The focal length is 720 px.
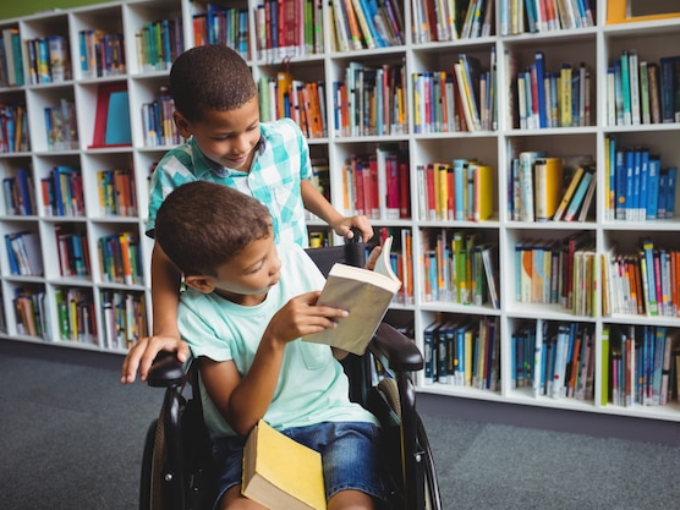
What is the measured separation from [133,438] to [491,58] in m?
2.10

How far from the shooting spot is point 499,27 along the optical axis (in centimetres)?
261

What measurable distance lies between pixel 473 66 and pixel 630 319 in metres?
1.13

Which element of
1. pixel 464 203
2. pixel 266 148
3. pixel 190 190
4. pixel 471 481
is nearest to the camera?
pixel 190 190

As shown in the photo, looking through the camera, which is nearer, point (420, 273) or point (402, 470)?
point (402, 470)

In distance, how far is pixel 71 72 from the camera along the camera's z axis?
374 cm

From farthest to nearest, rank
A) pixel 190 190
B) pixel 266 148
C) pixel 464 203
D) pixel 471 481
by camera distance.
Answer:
pixel 464 203 > pixel 471 481 > pixel 266 148 > pixel 190 190

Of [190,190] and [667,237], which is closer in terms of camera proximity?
[190,190]

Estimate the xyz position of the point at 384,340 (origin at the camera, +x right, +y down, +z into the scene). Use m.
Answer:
(0.08, 0.16, 1.34)

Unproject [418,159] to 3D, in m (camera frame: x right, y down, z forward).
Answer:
(0.32, -0.39, 2.92)

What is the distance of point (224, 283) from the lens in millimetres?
1305

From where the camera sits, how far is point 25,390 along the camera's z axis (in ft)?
11.6

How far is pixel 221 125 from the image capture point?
147cm

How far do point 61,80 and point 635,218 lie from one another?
2.87 m

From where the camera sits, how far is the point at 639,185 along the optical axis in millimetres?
2559

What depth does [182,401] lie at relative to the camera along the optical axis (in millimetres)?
1370

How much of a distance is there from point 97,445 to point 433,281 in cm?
150

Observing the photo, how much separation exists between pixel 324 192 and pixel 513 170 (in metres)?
0.84

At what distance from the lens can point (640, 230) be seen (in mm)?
2697

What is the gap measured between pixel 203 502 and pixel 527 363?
184cm

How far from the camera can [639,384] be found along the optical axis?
2643 mm

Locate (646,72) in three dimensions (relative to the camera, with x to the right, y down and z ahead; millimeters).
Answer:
(1070, -637, 2498)

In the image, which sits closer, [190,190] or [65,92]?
[190,190]
